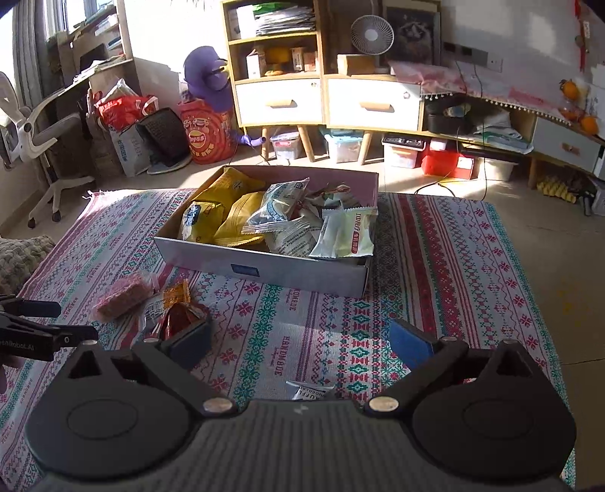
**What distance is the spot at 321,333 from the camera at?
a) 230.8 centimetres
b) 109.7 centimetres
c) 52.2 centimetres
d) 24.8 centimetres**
d) 24.8 centimetres

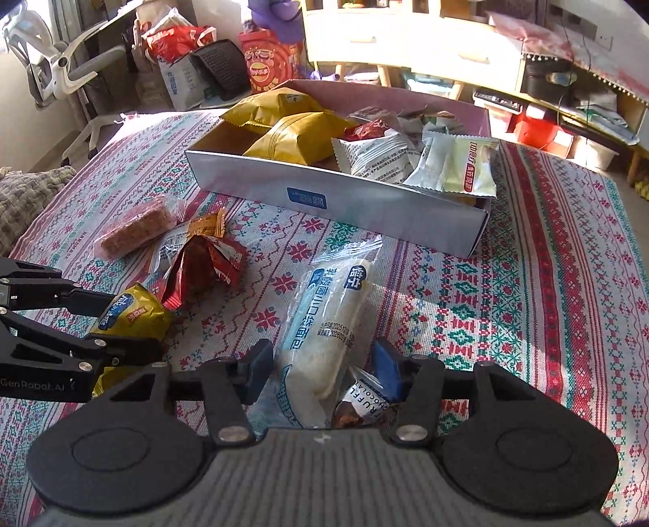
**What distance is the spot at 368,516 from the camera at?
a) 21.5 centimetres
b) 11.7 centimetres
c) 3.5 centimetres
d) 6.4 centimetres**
c) 3.5 centimetres

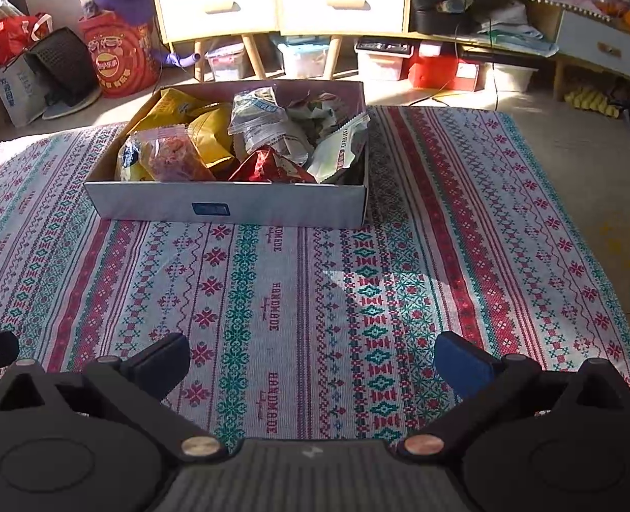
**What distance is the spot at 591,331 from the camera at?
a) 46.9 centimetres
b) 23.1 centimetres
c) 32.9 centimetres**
b) 23.1 centimetres

